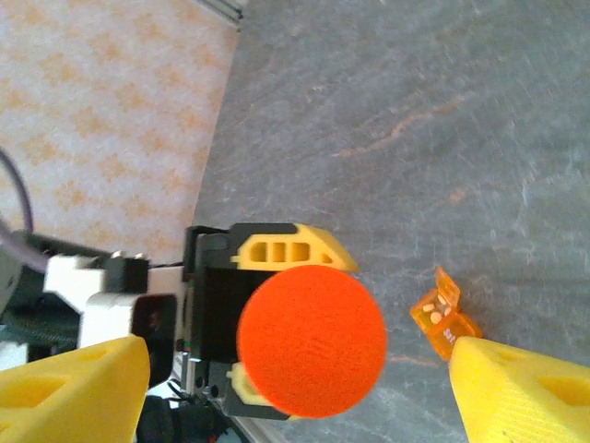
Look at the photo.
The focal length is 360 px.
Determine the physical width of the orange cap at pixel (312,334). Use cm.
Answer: ~4.8 centimetres
